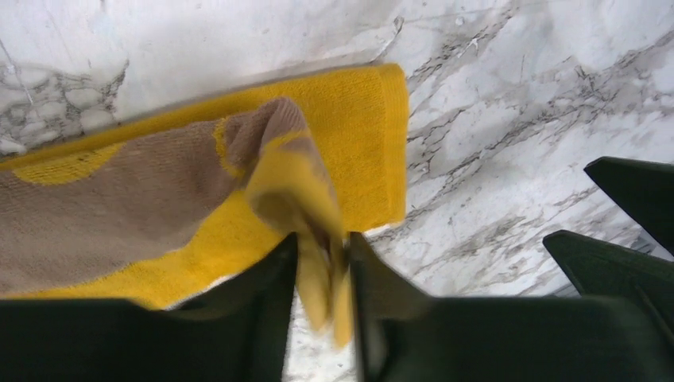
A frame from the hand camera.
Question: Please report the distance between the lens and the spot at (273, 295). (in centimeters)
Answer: 9 cm.

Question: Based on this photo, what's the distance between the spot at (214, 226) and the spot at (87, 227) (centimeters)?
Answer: 6 cm.

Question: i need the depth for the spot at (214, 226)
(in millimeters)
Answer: 187 mm.

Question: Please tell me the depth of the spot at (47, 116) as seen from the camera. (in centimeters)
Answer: 14 cm.

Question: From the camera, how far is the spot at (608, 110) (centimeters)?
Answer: 31 cm.

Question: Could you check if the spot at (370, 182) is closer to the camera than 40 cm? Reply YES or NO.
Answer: YES.

